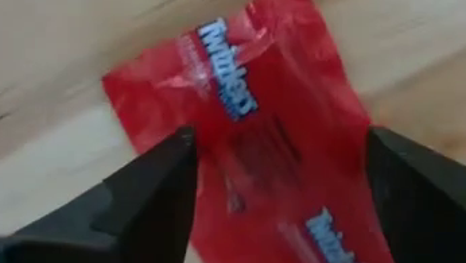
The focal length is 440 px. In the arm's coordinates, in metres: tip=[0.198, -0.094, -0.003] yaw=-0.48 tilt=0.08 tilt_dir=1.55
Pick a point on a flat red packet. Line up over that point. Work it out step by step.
Flat red packet: pixel (260, 146)
Where the gripper would land: (283, 142)
Offset right in the picture ≈ -0.006 m
Offset up in the picture ≈ -0.001 m
Picture right, in the arm's axes = (cos(yaw), sin(yaw)) = (cos(-0.48), sin(-0.48)) = (0.887, -0.462)
Picture up, in the arm's axes = (-sin(yaw), cos(yaw)) = (0.462, 0.887)
Move = offset right × picture right + offset up × picture up = -0.006 × (0.887, -0.462) + (-0.001) × (0.462, 0.887) = (-0.006, 0.002) m
New position = tip + move = (0.198, -0.094) + (-0.006, 0.002) = (0.192, -0.092) m
Distance to move = √((-0.006)² + 0.002²) = 0.006 m
Lined up before moving (within 0.02 m)? 0.006 < 0.02, so yes
